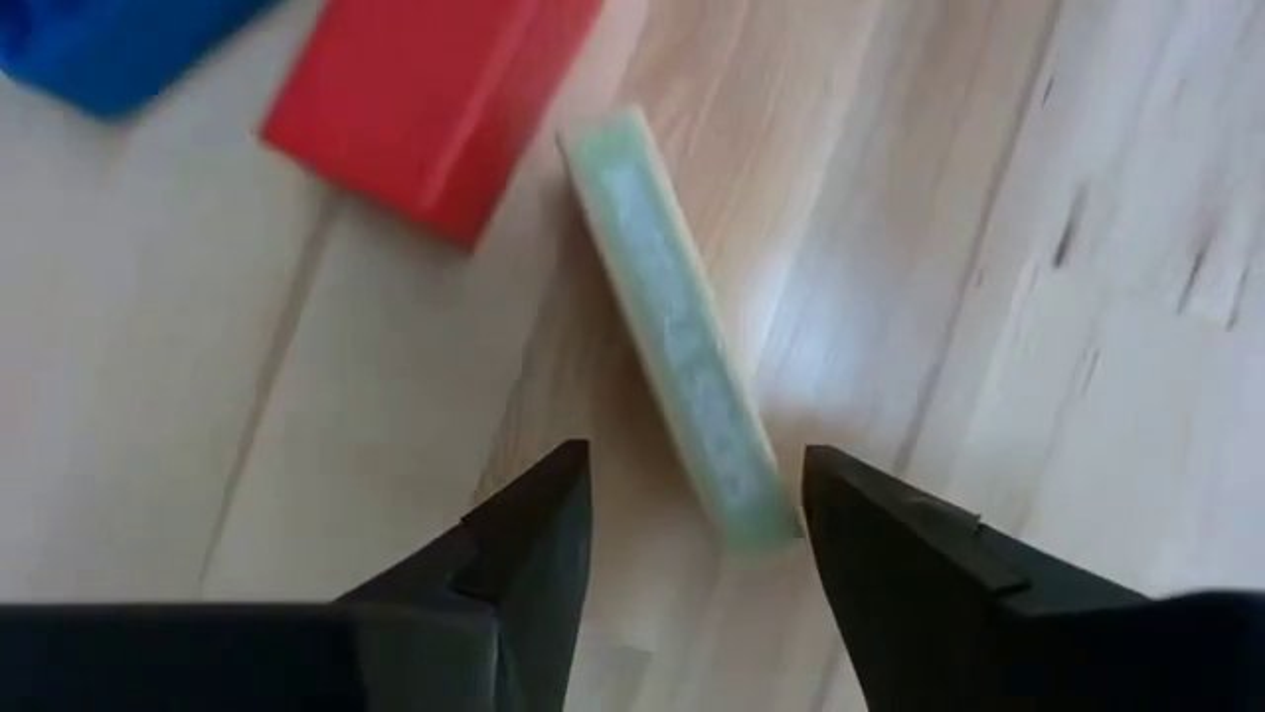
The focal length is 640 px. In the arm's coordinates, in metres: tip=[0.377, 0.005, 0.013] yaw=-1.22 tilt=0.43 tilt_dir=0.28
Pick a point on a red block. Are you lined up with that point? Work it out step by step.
Red block: pixel (437, 89)
Going straight down, the gripper lands at: (702, 469)
Offset right in the image ~ -0.041 m
Offset up in the image ~ 0.059 m
Image right, in the arm's axes = (cos(yaw), sin(yaw)) = (cos(-1.22), sin(-1.22)) = (0.344, -0.939)
Image up, in the arm's axes = (-sin(yaw), cos(yaw)) = (0.939, 0.344)
Move = offset right * image right + offset up * image up = -0.041 * (0.344, -0.939) + 0.059 * (0.939, 0.344) = (0.041, 0.059) m
New position = tip + move = (0.377, 0.005) + (0.041, 0.059) = (0.418, 0.064) m
Distance to move = sqrt(0.041**2 + 0.059**2) = 0.072 m
Lined up (within 0.02 m)? 0.072 >= 0.02, so no
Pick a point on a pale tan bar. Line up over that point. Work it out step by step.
Pale tan bar: pixel (680, 325)
Going straight down, the gripper lands at: (702, 469)
Offset right in the image ~ -0.004 m
Offset up in the image ~ 0.024 m
Image right, in the arm's axes = (cos(yaw), sin(yaw)) = (cos(-1.22), sin(-1.22)) = (0.344, -0.939)
Image up, in the arm's axes = (-sin(yaw), cos(yaw)) = (0.939, 0.344)
Move = offset right * image right + offset up * image up = -0.004 * (0.344, -0.939) + 0.024 * (0.939, 0.344) = (0.021, 0.012) m
New position = tip + move = (0.377, 0.005) + (0.021, 0.012) = (0.398, 0.017) m
Distance to move = sqrt(0.021**2 + 0.012**2) = 0.024 m
Lined up before moving (within 0.02 m)? 0.024 >= 0.02, so no
